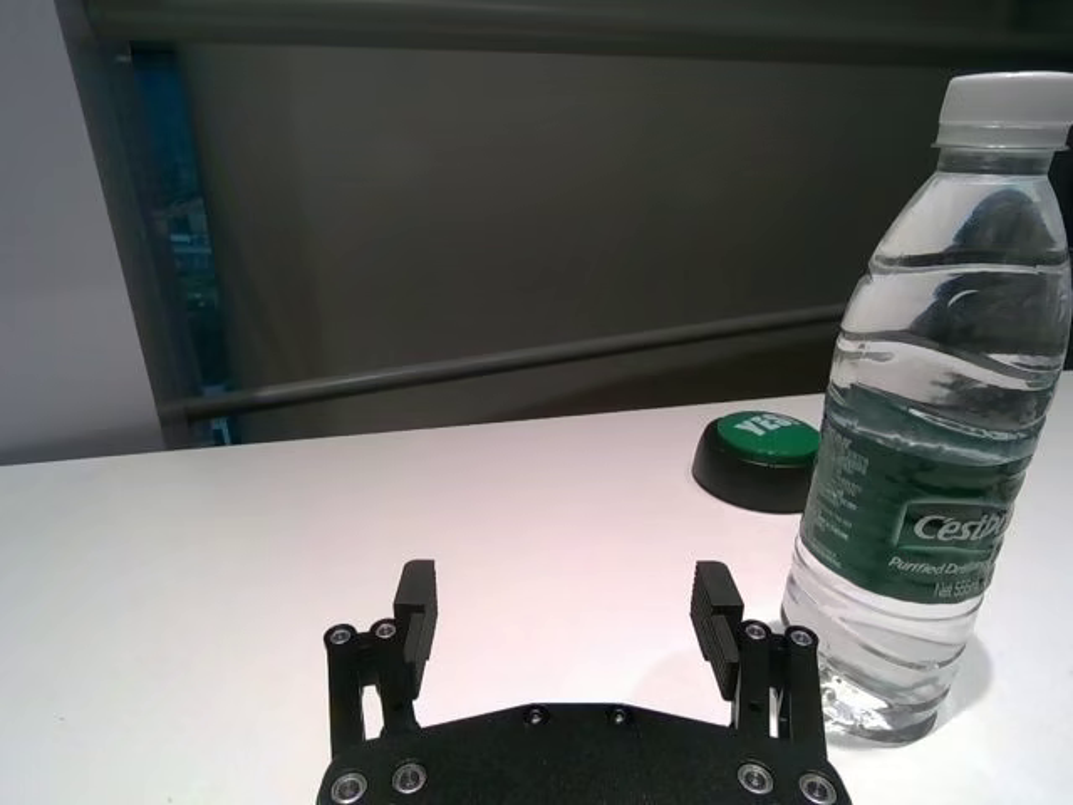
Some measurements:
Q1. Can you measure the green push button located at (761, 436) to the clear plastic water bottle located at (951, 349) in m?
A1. ~0.218 metres.

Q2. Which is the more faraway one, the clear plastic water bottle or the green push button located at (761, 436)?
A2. The green push button.

